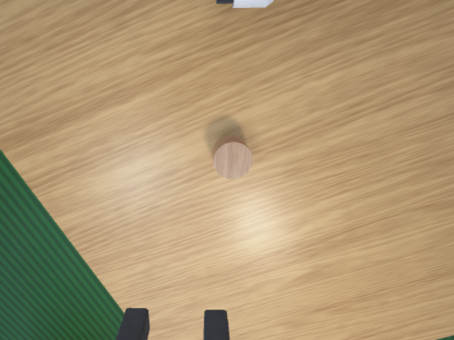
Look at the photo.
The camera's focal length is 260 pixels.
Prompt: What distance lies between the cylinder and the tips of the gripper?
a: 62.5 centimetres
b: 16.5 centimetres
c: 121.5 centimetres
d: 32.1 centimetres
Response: b

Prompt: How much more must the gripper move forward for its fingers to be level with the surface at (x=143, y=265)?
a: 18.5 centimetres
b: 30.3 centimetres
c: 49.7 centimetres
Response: a

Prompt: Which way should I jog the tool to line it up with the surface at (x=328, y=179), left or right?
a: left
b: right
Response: b

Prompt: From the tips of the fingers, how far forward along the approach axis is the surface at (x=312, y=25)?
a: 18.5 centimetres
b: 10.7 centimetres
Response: a

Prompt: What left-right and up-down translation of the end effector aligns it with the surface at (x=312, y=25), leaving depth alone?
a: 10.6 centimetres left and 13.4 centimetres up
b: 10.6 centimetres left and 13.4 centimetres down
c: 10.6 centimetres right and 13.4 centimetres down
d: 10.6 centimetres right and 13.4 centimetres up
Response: d

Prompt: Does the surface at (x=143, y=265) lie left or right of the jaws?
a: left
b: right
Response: a

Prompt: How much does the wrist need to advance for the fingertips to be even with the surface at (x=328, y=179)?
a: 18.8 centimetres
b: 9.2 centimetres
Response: a

